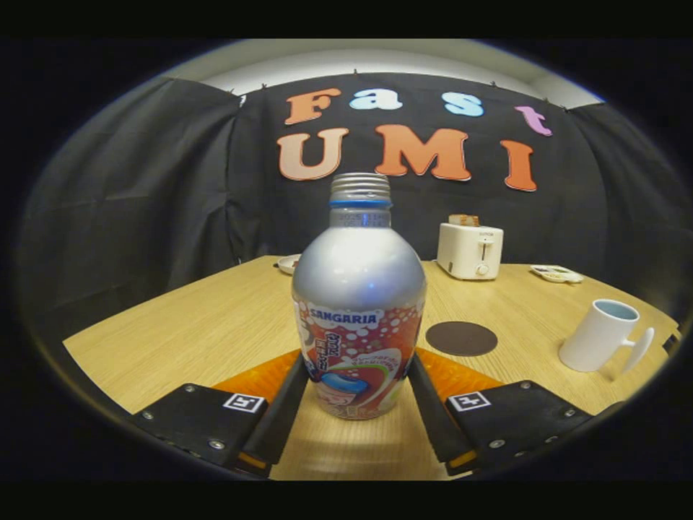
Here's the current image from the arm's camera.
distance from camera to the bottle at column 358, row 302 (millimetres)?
Looks like 97 millimetres.
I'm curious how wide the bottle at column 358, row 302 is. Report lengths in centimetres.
It measures about 6 centimetres.
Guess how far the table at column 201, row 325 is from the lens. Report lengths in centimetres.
29 centimetres, roughly.
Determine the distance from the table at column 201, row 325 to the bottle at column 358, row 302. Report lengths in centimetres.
approx 30 centimetres
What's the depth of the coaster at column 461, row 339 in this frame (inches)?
Close to 10 inches.
